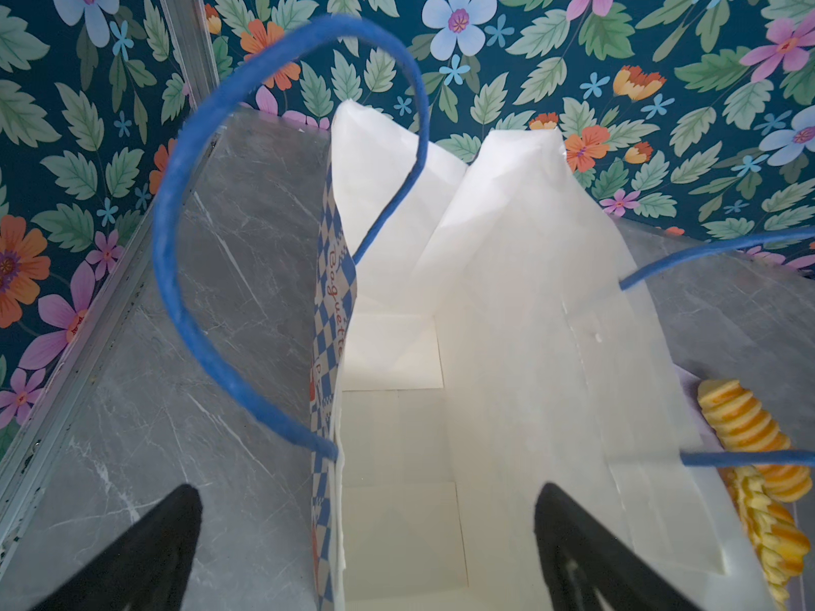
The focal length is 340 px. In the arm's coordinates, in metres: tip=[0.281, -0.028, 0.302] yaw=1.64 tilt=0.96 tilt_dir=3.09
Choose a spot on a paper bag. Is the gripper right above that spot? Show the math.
Paper bag: at (530, 416)
Going straight down, the gripper lands at: (346, 506)
Error right in the image ≈ 0.140 m
Error up in the image ≈ 0.051 m
Image right, in the arm's axes = (cos(yaw), sin(yaw)) = (cos(1.64), sin(1.64)) = (-0.069, 0.998)
Image up, in the arm's axes = (-sin(yaw), cos(yaw)) = (-0.998, -0.069)
Move = error right · image right + error up · image up = 0.140 · (-0.069, 0.998) + 0.051 · (-0.998, -0.069) = (-0.061, 0.136) m
Goal = tip + move = (0.281, -0.028) + (-0.061, 0.136) = (0.220, 0.108) m
Distance to move = √((-0.061)² + 0.136²) = 0.149 m
Lined up (within 0.02 m)? 0.149 ≥ 0.02, so no
